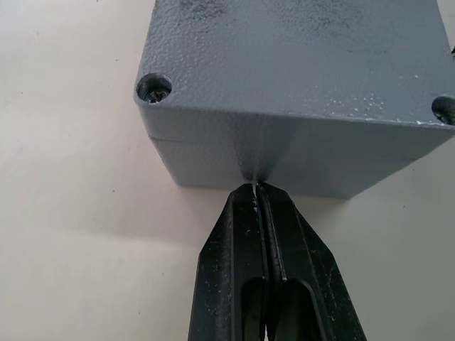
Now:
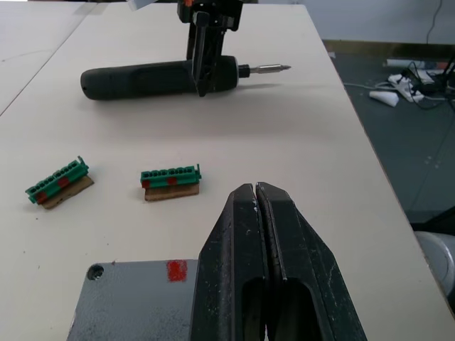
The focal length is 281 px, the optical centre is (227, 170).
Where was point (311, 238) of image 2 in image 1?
on the gripper
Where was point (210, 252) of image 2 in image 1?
on the gripper
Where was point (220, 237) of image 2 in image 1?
on the gripper
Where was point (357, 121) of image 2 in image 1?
out of view
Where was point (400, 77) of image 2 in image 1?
out of view
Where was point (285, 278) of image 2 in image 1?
on the gripper
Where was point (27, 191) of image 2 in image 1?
out of view
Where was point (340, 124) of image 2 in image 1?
out of view
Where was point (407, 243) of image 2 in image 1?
out of view
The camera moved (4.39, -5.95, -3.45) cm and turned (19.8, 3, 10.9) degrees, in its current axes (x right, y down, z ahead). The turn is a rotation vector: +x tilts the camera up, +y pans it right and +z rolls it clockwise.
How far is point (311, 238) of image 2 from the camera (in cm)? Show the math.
Match in image 1: it moves with the camera, so can't triangulate
Depth by eye ≈ 6.7 cm
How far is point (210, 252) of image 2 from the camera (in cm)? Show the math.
Match in image 1: it moves with the camera, so can't triangulate
Depth by eye ≈ 6.6 cm
